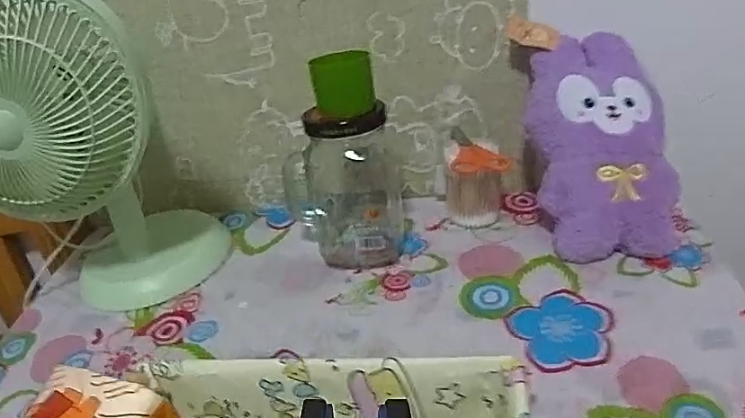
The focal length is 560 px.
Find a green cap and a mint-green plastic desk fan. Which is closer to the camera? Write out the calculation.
Green cap: pixel (344, 85), depth ≈ 41.7 cm
Mint-green plastic desk fan: pixel (33, 90), depth ≈ 33.7 cm
Depths: 33.7 < 41.7
Closer: mint-green plastic desk fan
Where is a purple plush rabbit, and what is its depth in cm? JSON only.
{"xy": [608, 195], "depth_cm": 42.7}
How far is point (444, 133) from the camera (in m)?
0.56
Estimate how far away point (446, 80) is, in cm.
53.1
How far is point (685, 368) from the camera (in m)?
0.33
